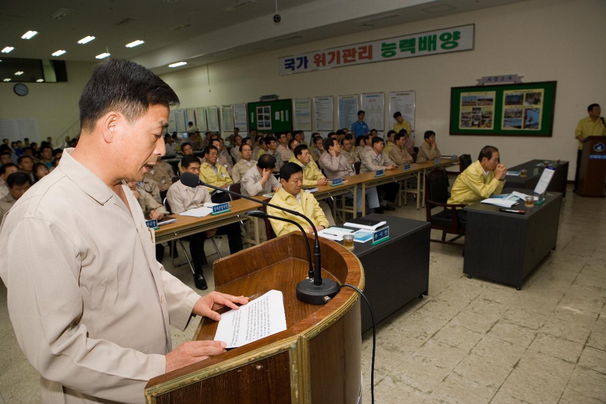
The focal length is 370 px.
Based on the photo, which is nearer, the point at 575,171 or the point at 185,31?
the point at 575,171

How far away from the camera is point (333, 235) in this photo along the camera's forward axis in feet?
8.08

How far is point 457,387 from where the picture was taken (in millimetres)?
2047

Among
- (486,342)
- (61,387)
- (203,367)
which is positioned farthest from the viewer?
(486,342)

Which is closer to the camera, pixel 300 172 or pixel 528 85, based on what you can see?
pixel 300 172

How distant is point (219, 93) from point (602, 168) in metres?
11.1

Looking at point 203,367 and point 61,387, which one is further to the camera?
point 61,387

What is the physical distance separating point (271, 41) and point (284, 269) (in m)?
9.64

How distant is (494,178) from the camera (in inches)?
148

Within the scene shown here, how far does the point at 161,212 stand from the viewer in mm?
3420

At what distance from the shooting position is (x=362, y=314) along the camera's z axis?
7.92 feet

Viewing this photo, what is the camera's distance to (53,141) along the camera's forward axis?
14.5 m

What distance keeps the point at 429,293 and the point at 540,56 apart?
19.9 feet

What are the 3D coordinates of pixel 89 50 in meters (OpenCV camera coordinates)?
(-6.90, -4.87, 12.00)

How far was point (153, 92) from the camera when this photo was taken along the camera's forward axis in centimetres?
85

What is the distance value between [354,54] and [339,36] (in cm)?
66

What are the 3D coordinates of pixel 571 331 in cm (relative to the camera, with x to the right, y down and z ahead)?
(183, 88, 253)

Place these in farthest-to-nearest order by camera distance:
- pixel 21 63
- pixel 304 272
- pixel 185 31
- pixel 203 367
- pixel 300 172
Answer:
pixel 21 63 > pixel 185 31 > pixel 300 172 > pixel 304 272 > pixel 203 367

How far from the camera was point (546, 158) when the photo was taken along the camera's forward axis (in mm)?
7180

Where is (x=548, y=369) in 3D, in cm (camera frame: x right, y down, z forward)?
(143, 97, 217)

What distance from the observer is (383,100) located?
9.04m

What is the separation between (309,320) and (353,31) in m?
9.33

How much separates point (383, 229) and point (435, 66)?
6811 mm
